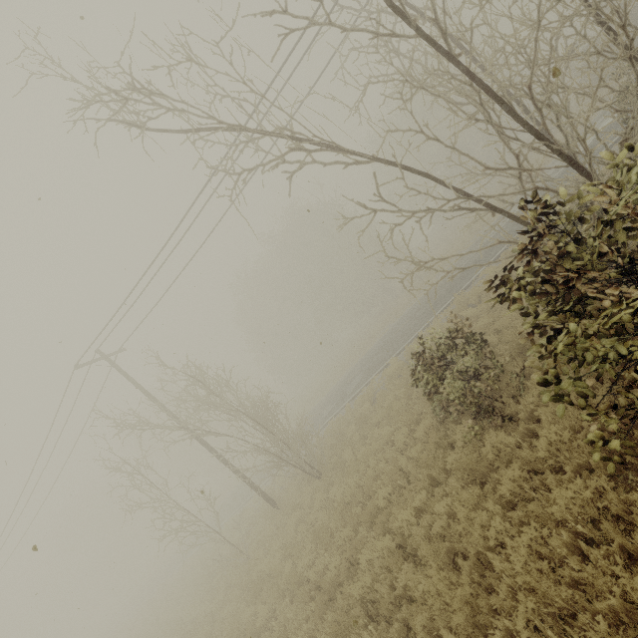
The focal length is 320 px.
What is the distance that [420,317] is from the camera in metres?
19.7

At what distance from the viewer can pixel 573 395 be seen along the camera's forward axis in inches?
233

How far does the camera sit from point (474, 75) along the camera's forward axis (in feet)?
16.0

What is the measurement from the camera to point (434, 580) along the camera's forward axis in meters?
5.36

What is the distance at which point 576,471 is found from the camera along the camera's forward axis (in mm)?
5289

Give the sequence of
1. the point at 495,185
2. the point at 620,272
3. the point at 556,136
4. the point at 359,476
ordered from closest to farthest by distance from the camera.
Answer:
the point at 620,272 < the point at 359,476 < the point at 556,136 < the point at 495,185

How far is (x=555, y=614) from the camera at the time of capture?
4.20 m

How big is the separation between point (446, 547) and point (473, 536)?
2.96ft

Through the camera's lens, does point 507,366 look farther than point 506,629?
Yes

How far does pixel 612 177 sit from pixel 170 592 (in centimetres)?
3221

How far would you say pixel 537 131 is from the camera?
4.98 m

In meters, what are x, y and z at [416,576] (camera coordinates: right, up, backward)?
(1.85, -4.90, -6.06)

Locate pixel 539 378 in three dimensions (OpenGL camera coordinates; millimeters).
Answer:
(2642, -710, -3816)

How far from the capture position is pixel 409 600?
626cm

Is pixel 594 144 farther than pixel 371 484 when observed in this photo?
Yes

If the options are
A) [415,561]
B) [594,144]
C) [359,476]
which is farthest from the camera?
[594,144]

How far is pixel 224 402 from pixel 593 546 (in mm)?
13550

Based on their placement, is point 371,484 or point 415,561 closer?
point 415,561

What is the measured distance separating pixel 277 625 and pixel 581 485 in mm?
8641

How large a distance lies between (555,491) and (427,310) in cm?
1545

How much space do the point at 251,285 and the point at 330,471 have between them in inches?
1314
